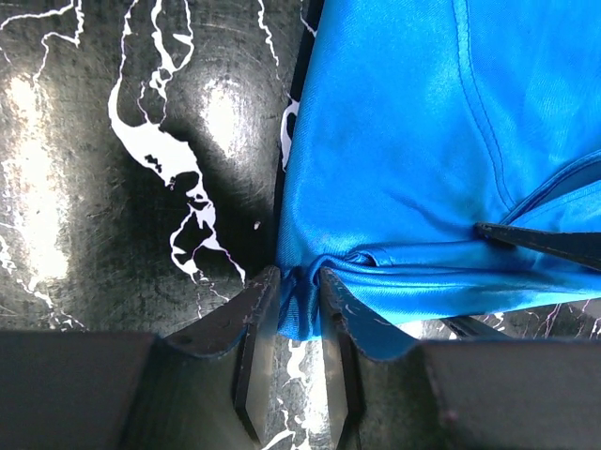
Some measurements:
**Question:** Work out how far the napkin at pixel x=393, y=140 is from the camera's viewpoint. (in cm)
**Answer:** 14.9

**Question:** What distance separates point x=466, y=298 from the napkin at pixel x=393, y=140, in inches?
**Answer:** 3.5

